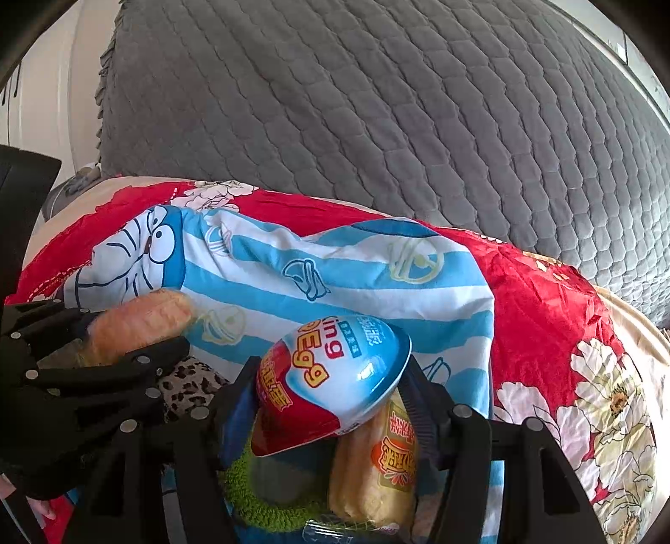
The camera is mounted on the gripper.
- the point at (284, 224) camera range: 11 in
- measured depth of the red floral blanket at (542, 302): 8 in
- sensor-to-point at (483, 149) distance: 12 in
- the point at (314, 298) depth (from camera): 7 in
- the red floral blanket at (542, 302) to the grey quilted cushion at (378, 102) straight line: 13 in
